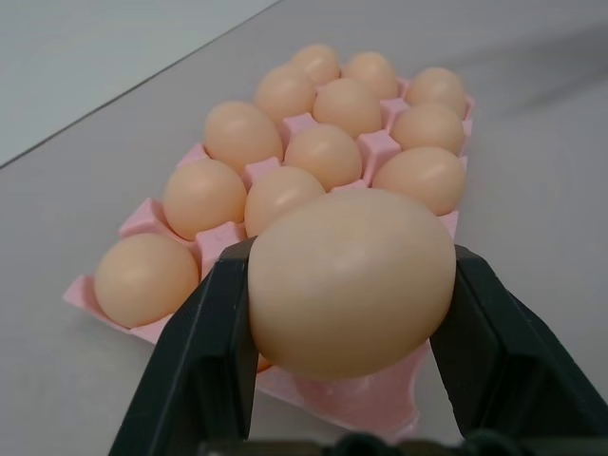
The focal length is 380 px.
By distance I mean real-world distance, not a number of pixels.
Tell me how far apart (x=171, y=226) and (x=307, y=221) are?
0.340ft

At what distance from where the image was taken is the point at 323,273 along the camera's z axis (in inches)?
2.70

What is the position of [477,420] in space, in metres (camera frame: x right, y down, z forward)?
(0.032, 0.035, 0.068)

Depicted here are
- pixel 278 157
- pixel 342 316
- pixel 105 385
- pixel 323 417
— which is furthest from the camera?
pixel 278 157

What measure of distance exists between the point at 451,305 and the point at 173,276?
99mm

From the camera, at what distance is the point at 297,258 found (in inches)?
2.80

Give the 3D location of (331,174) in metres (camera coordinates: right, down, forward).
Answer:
(0.012, -0.026, 0.172)

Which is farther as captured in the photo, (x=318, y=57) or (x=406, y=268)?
(x=318, y=57)

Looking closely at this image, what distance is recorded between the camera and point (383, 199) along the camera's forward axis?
78mm

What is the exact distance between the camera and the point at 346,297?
68 millimetres

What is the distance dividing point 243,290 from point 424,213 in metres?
0.040

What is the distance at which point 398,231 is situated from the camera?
0.072 meters

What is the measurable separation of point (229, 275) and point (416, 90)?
7.95 inches

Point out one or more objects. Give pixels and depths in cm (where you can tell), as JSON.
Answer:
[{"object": "bare pink cup", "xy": [365, 401]}, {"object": "egg", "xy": [350, 282], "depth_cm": 6.8}]

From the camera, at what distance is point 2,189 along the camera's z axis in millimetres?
215

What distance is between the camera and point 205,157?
0.188 m

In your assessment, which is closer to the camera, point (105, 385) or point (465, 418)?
point (465, 418)

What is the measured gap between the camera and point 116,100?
0.281m
